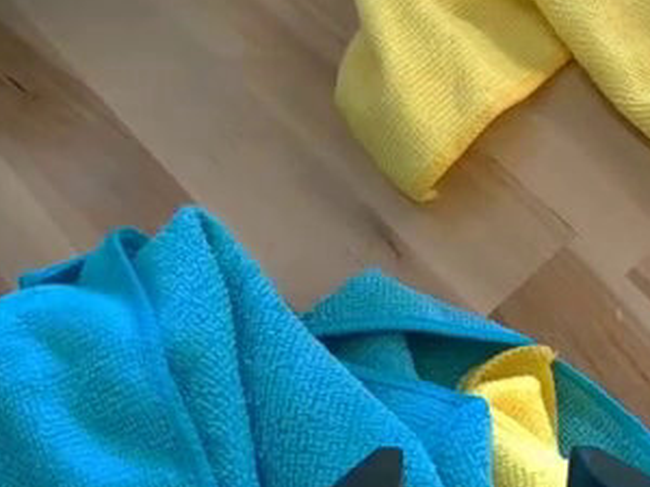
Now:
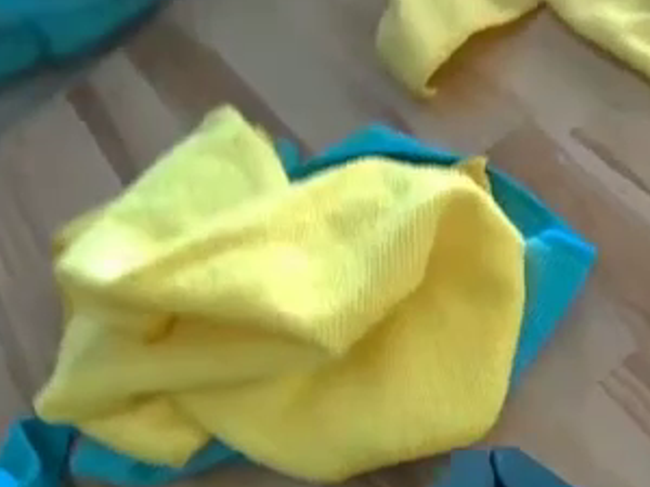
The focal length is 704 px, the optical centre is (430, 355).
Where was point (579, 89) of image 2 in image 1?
[632, 206]
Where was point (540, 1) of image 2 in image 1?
[569, 57]
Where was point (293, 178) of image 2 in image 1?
hidden
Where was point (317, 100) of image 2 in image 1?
[251, 180]
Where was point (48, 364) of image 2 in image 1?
out of view
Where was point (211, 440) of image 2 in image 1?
out of view
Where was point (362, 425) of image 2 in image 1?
out of view
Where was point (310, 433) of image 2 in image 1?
out of view
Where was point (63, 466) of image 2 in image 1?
out of view
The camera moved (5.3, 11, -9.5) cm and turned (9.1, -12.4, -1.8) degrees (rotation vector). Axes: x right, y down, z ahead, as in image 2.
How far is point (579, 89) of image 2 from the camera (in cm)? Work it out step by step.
In image 1: (632, 206)
Lens distortion: small
Corrected for the turn = (632, 206) rotated by (-9.1, 12.4, 1.8) degrees = (808, 321)
Shift in y = 321 - 89 = 232 px
Pixels from centre = 321 - 355 = -34 px
Depth = (focal length · move down - pixels from centre · move ahead) / shift = (704 · 11 - (-34) · (-9.5)) / 232 = (7744 - 323) / 232 = 7421 / 232 = 32.0 cm
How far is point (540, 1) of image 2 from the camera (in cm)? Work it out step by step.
In image 1: (569, 57)
Lens distortion: small
Corrected for the turn = (569, 57) rotated by (-9.1, 12.4, 1.8) degrees = (733, 173)
Shift in x = 733 - 540 = 193 px
Pixels from centre = 733 - 430 = 303 px
Depth = (focal length · move right - pixels from centre · move ahead) / shift = (704 · 5.3 - 303 · (-9.5)) / 193 = (3731.2 - (-2878.5)) / 193 = 6609.7 / 193 = 34.2 cm
